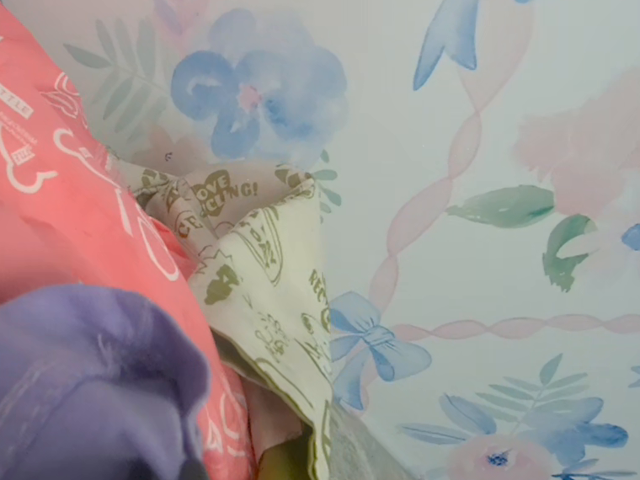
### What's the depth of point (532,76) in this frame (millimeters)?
about 507 mm

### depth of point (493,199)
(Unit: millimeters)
about 577 mm

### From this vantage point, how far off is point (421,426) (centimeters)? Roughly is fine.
about 77 cm

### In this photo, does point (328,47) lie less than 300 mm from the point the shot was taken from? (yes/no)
no

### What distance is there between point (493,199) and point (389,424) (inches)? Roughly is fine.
about 13 in

